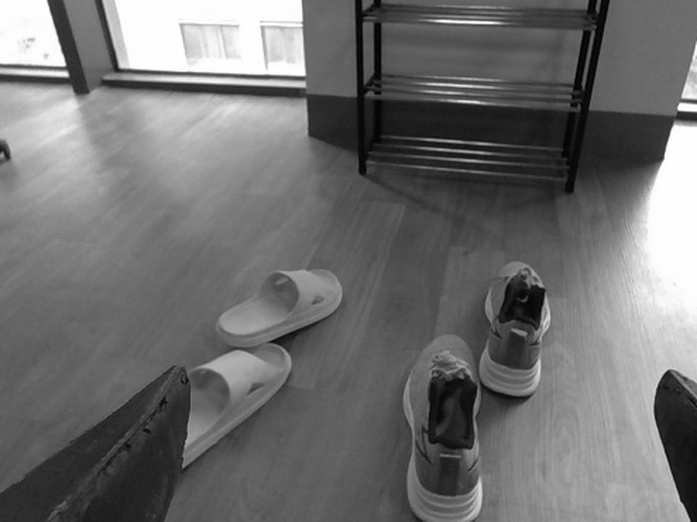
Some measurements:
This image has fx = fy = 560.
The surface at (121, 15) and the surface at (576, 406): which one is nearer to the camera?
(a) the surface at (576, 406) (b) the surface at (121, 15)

a

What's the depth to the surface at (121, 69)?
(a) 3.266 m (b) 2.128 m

b

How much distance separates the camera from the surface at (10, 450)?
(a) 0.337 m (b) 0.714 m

b

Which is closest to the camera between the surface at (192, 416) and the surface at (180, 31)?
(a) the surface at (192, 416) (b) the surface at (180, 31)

a

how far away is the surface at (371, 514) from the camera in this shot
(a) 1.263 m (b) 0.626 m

b

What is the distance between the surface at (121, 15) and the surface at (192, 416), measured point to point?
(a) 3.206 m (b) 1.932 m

b

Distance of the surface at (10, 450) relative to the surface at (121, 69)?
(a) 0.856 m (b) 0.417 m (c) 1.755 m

c

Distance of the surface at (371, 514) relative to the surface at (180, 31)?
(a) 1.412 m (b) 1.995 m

b

